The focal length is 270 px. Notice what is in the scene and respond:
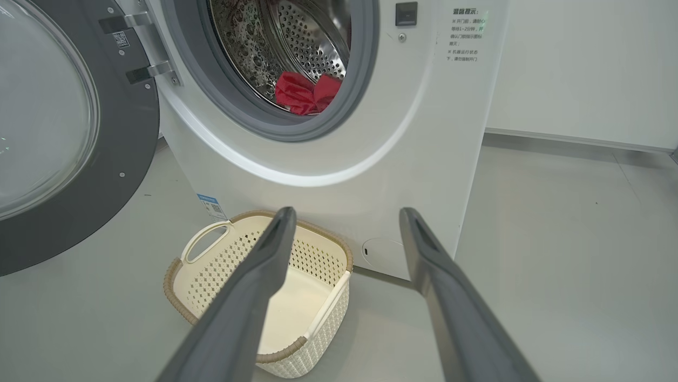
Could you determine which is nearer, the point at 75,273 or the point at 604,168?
the point at 75,273

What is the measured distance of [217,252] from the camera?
0.504 meters

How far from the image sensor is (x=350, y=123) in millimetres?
378

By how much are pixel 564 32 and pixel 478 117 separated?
2.122ft

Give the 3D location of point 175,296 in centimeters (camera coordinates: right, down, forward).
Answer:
(-25.0, 16.0, 38.2)

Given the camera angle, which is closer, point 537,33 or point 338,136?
point 338,136

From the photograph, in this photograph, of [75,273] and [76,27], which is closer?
[76,27]

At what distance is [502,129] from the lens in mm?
866

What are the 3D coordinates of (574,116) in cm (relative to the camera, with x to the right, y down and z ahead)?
(67.9, -21.4, 75.9)

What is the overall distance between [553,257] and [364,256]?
413 millimetres

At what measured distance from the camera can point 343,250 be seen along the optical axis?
43.5 cm

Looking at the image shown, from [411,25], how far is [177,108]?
414 mm

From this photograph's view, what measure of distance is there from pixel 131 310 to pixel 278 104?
0.539 metres

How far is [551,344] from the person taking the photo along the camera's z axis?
0.408 metres

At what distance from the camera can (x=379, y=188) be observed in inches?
15.74

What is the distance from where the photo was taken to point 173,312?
0.524 metres

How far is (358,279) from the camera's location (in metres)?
0.553

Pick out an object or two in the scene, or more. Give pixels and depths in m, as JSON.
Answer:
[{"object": "pale wall", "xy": [586, 67], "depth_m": 0.690}, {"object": "red clothes", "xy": [307, 94], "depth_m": 0.481}]
